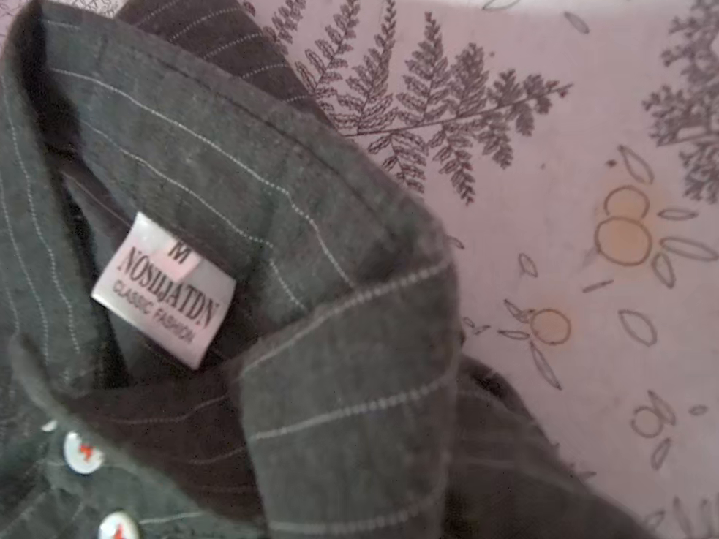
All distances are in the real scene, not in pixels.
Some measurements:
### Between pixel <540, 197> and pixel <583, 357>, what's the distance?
A straight line from pixel <540, 197> to pixel <583, 357> would be 3.6 cm long.

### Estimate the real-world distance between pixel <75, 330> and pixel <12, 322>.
Measured point to point, pixel <75, 330> and pixel <12, 322> are 3.2 cm apart.

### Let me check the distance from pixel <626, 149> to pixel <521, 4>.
distance from pixel <626, 149> to pixel <521, 4> is roughly 4.1 cm

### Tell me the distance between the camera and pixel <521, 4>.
Seen from the camera, pixel <521, 4> lies at a depth of 12.0 cm.

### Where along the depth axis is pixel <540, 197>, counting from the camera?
Pixel <540, 197> has a depth from the camera of 12.2 cm.

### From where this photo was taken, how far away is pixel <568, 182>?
Pixel <568, 182> lies at roughly 11.9 cm from the camera.

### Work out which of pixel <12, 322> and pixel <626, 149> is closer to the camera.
Of pixel <12, 322> and pixel <626, 149>, the camera is closer to pixel <626, 149>.

